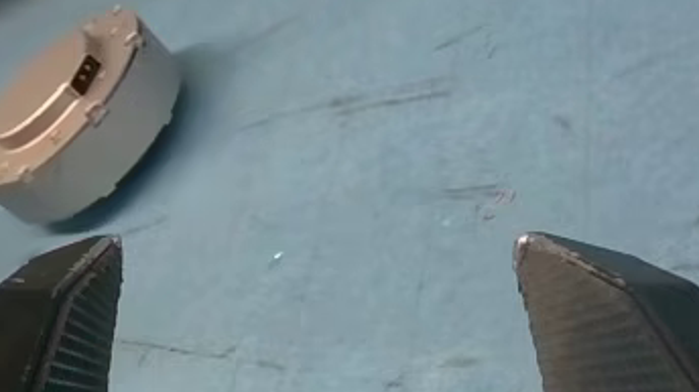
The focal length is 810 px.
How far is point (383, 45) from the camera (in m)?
0.263
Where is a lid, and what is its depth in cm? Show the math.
Pixel: (57, 84)
Edge pixels: (0, 203), (152, 34)
Apparent span = √((152 − 0)² + (203 − 34)²) = 227 px
Physical span ≈ 8.8 cm
Depth = focal length × physical span / apparent span = 810 × 8.8 / 227 = 31.4 cm
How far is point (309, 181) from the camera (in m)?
0.245
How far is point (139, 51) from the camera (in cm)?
30.2
